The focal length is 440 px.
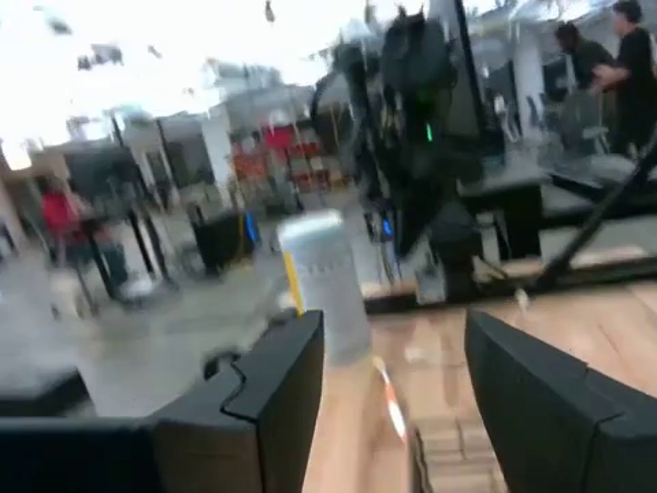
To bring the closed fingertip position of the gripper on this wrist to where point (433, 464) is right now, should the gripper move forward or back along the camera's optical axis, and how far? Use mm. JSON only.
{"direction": "forward", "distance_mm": 314}

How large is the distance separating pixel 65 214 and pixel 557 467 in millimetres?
4440

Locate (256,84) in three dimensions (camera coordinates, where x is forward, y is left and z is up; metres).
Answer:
(4.053, 0.642, 1.466)

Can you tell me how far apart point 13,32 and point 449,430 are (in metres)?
4.921

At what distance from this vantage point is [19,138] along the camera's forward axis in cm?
421.6

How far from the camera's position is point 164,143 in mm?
4218

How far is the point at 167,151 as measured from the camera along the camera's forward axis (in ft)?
13.907

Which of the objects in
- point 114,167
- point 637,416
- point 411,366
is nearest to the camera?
point 637,416

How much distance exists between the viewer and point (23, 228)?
4.477 meters

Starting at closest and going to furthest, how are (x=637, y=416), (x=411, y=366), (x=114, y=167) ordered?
(x=637, y=416) → (x=411, y=366) → (x=114, y=167)

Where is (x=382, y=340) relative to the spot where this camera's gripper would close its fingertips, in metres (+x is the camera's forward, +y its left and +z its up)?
(0.579, -0.069, -0.126)

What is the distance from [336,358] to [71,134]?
14.533ft

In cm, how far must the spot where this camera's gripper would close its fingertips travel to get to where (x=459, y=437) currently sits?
39.7

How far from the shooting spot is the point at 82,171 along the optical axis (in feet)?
12.029

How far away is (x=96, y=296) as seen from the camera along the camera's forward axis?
4000mm

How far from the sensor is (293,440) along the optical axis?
0.251ft

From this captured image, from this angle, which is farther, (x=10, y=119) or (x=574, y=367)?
(x=10, y=119)

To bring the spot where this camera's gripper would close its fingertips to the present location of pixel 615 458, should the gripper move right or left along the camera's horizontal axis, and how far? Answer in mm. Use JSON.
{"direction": "right", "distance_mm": 19}

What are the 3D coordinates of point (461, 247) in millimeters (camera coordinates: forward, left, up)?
(744, -228, -1)

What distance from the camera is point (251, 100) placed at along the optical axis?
13.438 ft

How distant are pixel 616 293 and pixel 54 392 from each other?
2.692 m

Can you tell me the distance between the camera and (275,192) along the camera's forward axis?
4.318 metres

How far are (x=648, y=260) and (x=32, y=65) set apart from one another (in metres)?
4.853

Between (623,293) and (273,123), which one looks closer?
(623,293)

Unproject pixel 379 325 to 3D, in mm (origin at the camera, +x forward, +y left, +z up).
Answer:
(730, -86, -130)

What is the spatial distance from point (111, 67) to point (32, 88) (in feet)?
2.447
